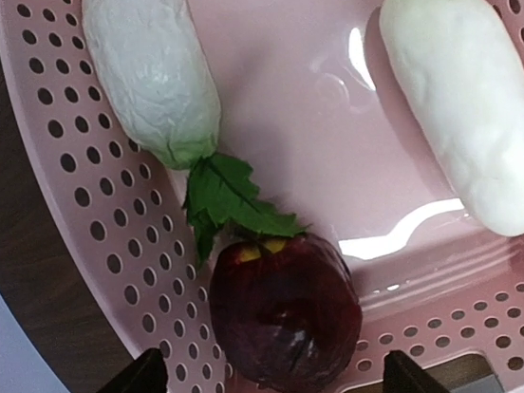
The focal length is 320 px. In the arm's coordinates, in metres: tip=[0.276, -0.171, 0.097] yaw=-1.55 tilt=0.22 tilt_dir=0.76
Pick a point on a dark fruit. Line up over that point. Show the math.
Dark fruit: pixel (287, 313)
Where the gripper would land: (285, 319)
Gap right in the picture ~ 0.001 m
Gap up in the picture ~ 0.002 m
Picture right, in the arm's axes = (cos(yaw), sin(yaw)) = (cos(-1.55), sin(-1.55)) = (0.021, -1.000)
Picture up, in the arm's axes = (-sin(yaw), cos(yaw)) = (1.000, 0.021)
Move = gap right * picture right + gap up * picture up = 0.001 * (0.021, -1.000) + 0.002 * (1.000, 0.021) = (0.002, -0.001) m
Goal = tip + move = (0.276, -0.171) + (0.002, -0.001) = (0.278, -0.172) m
Length of the move = sqrt(0.002**2 + (-0.001)**2) = 0.002 m
Lined up already (within 0.02 m)? 0.002 < 0.02, so yes
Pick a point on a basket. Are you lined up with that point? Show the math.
Basket: pixel (74, 185)
Where the gripper would land: (285, 319)
Gap right in the picture ~ -0.081 m
Gap up in the picture ~ 0.055 m
Picture right, in the arm's axes = (cos(yaw), sin(yaw)) = (cos(-1.55), sin(-1.55)) = (0.021, -1.000)
Picture up, in the arm's axes = (-sin(yaw), cos(yaw)) = (1.000, 0.021)
Move = gap right * picture right + gap up * picture up = -0.081 * (0.021, -1.000) + 0.055 * (1.000, 0.021) = (0.053, 0.082) m
Goal = tip + move = (0.276, -0.171) + (0.053, 0.082) = (0.329, -0.089) m
Length of the move = sqrt(0.053**2 + 0.082**2) = 0.098 m
Lined up (within 0.02 m)? 0.098 >= 0.02, so no
